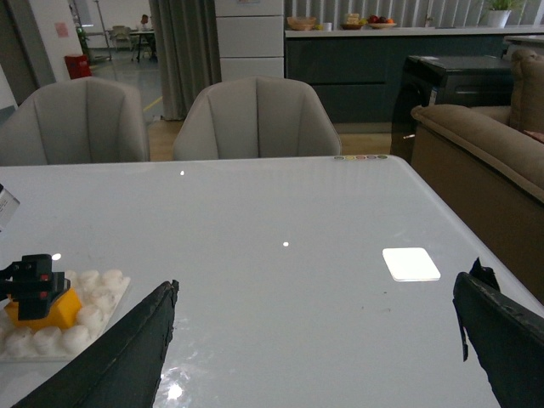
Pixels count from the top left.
Of the spot at [310, 124] and the spot at [230, 286], the more distant from the viewpoint is the spot at [310, 124].
The spot at [422, 240] sits 569 millimeters from the camera.
The depth of the spot at [286, 124] is 1000 millimeters.
